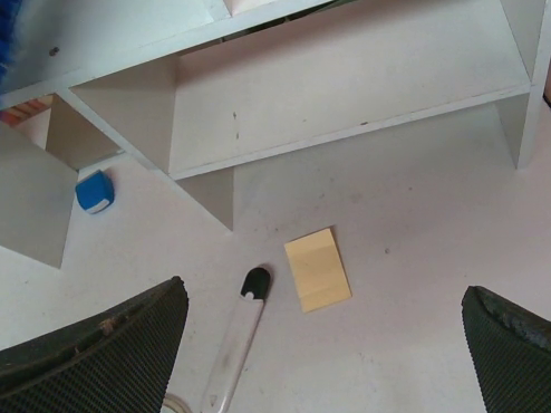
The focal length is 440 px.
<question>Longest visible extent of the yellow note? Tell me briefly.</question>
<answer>The longest visible dimension of the yellow note is 7.5 centimetres.</answer>
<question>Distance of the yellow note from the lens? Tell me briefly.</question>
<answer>From the viewpoint of this photo, the yellow note is 45.0 centimetres away.</answer>
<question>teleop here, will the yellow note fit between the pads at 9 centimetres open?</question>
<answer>Yes</answer>
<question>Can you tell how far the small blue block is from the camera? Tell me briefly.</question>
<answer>Relative to the camera, the small blue block sits at a depth of 57.2 centimetres.</answer>
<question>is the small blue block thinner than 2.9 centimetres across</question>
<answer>No</answer>
